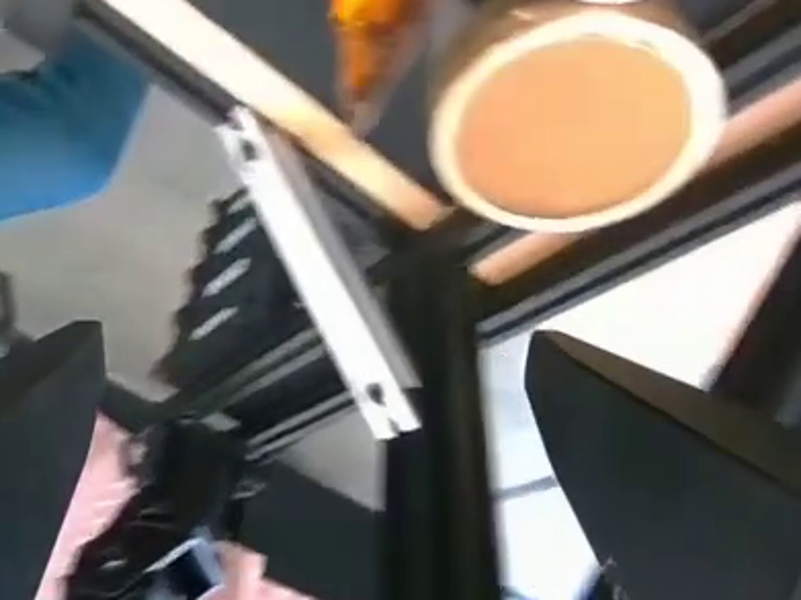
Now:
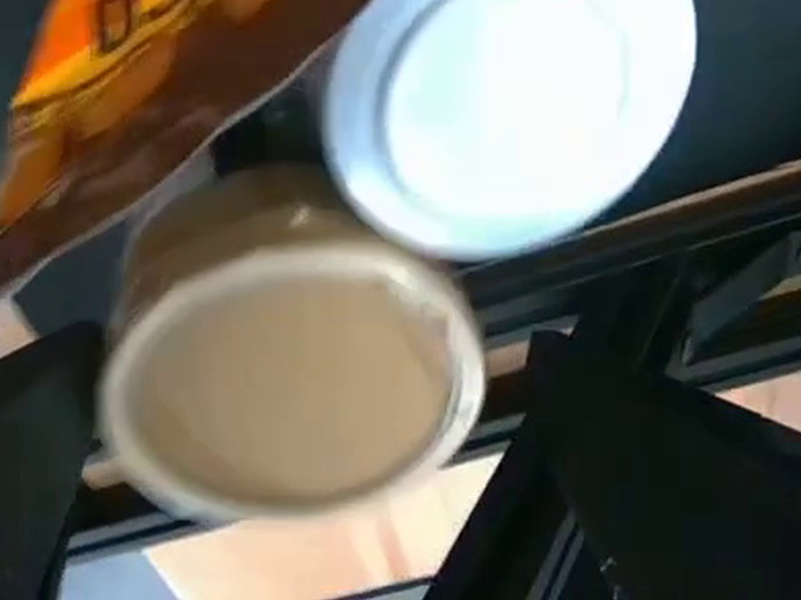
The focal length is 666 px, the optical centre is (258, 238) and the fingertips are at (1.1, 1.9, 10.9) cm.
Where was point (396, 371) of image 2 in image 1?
[631, 89]
